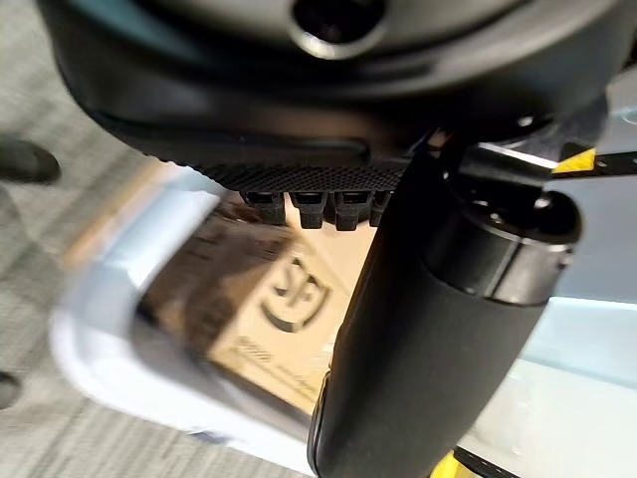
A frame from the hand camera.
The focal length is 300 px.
The point at (144, 440) to the point at (222, 179), how far? Report lengths in cm. A rough figure will do. Leave out the unit. -> 73
How far back from the lens is the point at (447, 403)? Report lengths in cm. A rough figure will do. Leave out the unit. -> 7
how far between the point at (395, 411) and the point at (243, 320)
Report lengths in cm. A rough figure will do. Leave out the unit. -> 23
Depth to the point at (222, 179), please. Report lengths in cm. A rough figure will do. Leave out the unit. -> 8
Estimate depth: the point at (395, 411). Report lengths in cm. A rough figure will do. Leave out the unit. -> 7
Please tell me the depth of the point at (367, 178) as seen from the camera. Report lengths in cm. A rough figure will do. Leave out the unit. -> 8
